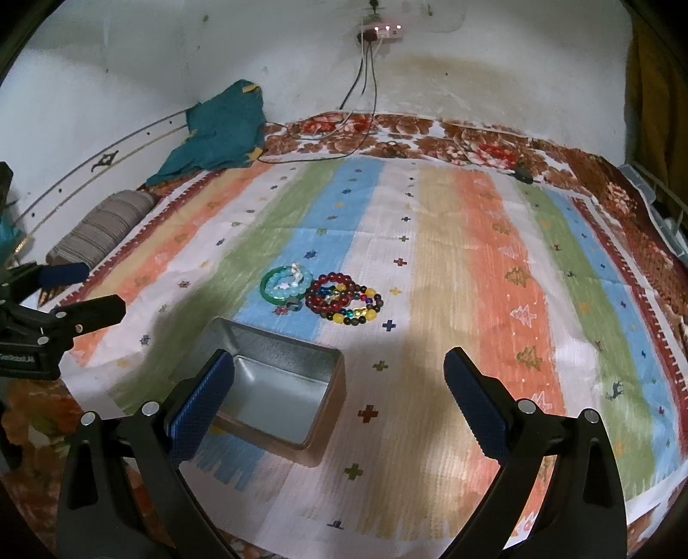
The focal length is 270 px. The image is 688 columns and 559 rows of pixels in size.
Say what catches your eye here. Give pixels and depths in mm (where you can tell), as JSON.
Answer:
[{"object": "green bangle", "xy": [284, 286]}, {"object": "floral bedspread", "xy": [430, 129], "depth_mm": 810}, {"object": "open metal tin", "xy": [275, 387], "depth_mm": 256}]

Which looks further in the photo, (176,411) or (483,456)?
(483,456)

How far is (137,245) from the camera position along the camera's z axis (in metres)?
0.505

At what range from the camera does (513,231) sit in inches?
17.11

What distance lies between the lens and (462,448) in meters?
0.190

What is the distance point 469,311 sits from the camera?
1.034 feet

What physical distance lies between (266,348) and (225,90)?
1.281 m

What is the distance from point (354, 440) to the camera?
20.8 cm

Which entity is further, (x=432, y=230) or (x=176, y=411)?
(x=432, y=230)

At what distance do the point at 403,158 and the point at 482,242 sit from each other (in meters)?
0.442

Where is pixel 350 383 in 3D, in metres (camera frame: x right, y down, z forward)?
(0.007, 0.106, 0.259)

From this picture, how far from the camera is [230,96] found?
0.912 metres

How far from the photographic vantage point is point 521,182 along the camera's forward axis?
60.4cm

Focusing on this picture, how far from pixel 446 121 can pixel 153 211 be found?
3.455 ft

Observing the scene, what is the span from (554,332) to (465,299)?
14.6cm

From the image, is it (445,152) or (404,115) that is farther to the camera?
(404,115)

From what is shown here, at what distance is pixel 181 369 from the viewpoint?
0.214 m

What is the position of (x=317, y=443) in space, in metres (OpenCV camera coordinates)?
(-0.020, 0.125, 0.175)
